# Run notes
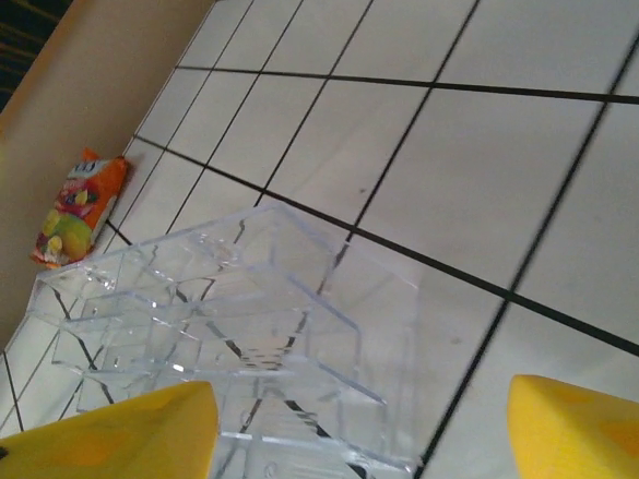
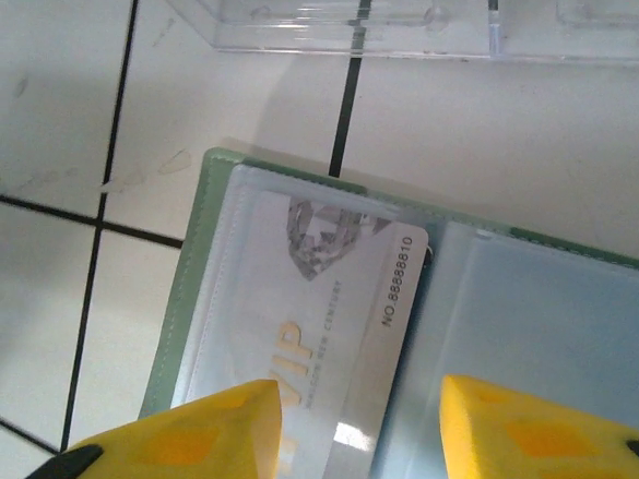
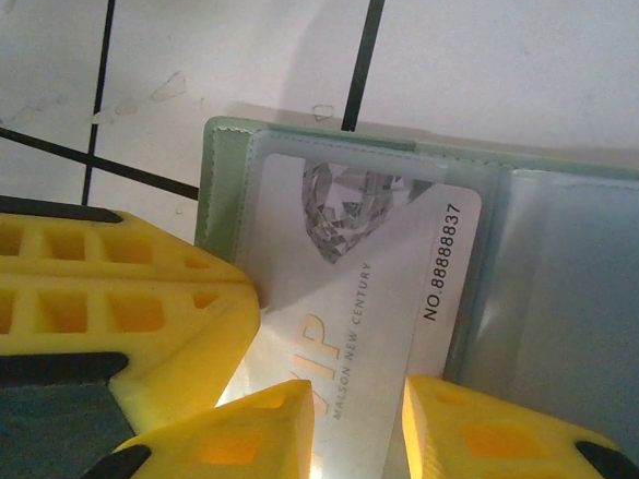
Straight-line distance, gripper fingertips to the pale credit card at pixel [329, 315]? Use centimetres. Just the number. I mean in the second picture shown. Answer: 3.9
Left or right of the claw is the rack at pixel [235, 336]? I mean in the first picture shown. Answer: left
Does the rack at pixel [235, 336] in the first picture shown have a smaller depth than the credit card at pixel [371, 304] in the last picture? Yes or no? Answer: no
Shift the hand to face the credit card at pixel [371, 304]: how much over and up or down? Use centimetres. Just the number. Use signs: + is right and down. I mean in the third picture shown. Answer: [+0.3, -1.6]
